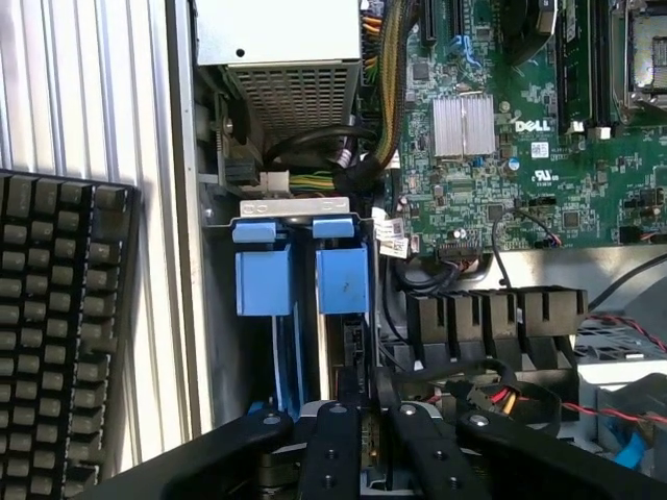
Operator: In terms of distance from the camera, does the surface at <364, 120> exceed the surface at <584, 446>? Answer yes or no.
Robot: yes
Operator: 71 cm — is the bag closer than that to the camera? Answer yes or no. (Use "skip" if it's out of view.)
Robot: skip
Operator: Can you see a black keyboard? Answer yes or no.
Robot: yes
